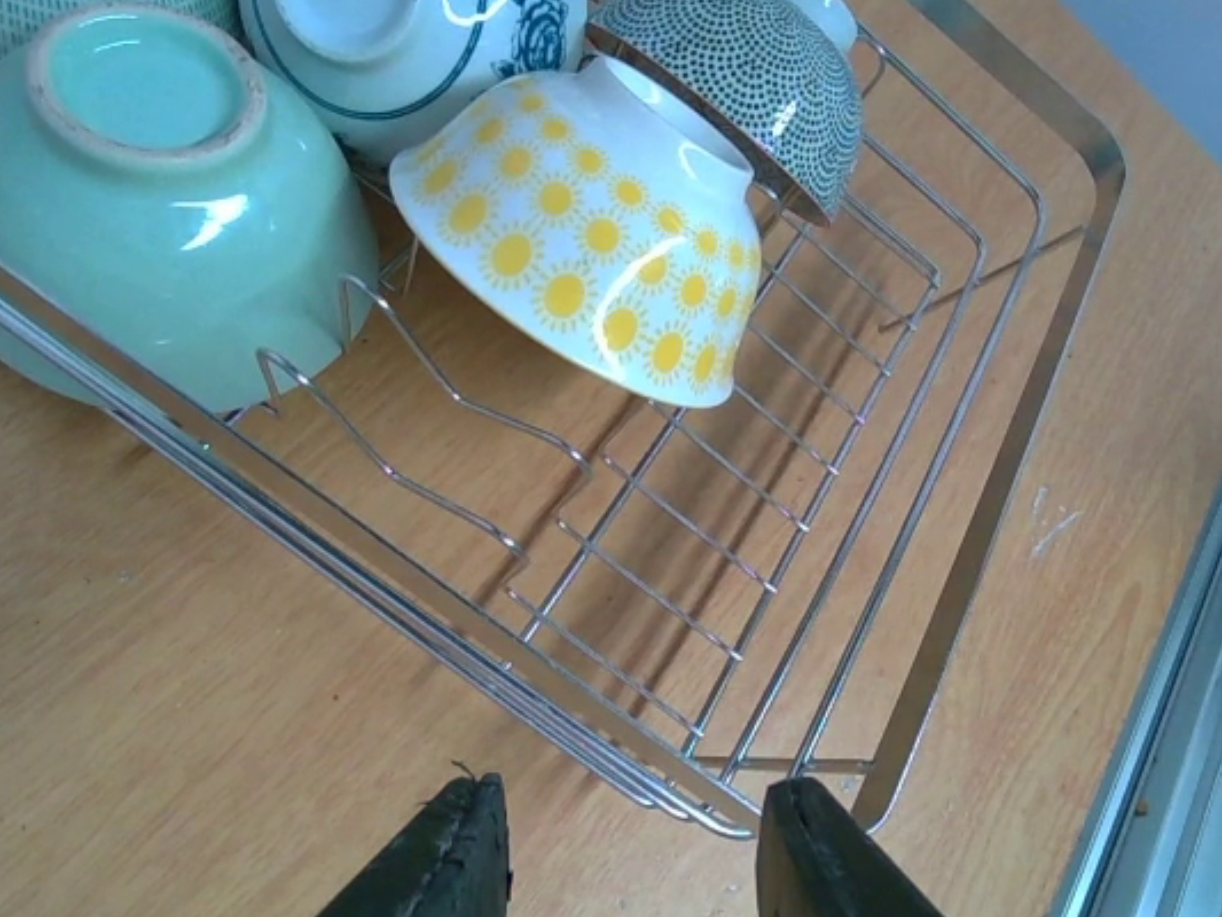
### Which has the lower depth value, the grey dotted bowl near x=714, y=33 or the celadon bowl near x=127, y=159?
celadon bowl

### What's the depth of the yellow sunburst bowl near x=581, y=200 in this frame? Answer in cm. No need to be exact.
22

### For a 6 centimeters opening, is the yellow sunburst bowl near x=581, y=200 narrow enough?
no

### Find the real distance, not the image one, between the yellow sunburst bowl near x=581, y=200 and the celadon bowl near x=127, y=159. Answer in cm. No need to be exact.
11

